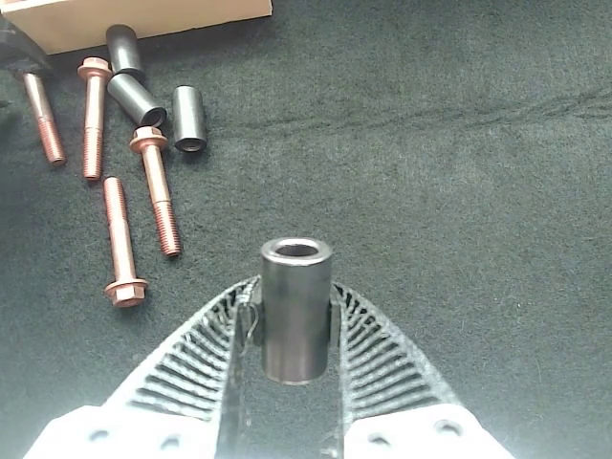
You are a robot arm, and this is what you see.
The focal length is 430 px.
For a 0.0075 meters opening, is the sleeve narrow enough?
(A) No
(B) Yes
=> A
What's the end-to-end length of the sleeve?
(A) 0.07 meters
(B) 0.13 meters
(C) 0.02 meters
(D) 0.04 meters
=> D
